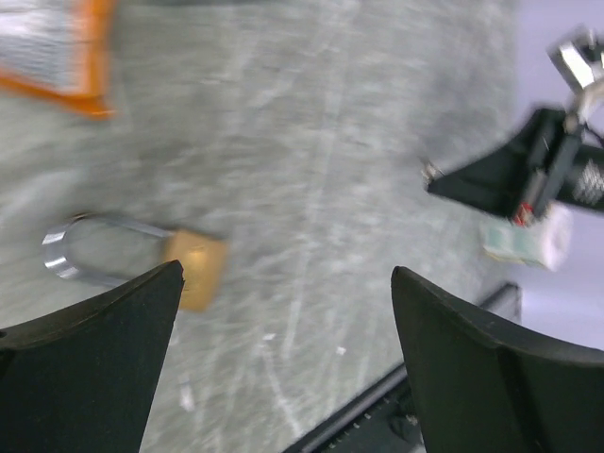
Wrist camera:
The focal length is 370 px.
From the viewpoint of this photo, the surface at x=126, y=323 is 10.2 cm away.
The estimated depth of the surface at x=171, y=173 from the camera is 26.9 cm.
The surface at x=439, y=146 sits 48.0 cm from the camera.
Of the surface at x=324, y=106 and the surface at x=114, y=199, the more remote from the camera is the surface at x=324, y=106.
